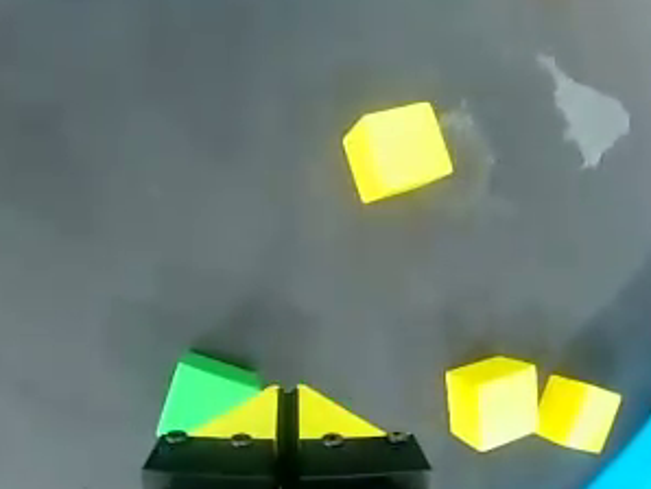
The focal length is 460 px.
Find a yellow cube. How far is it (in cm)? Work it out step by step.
Position in the image: (394, 147)
Endpoints: (385, 113), (408, 188)
Apparent size = √((408 - 385)² + (188 - 113)²) = 78 px
Actual size ≈ 2.9 cm
Distance = focal length × actual size / apparent size = 460 × 2.9 / 78 = 17.1 cm
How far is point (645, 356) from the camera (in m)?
0.203
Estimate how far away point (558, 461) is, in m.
0.191
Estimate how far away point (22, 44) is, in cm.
17.9
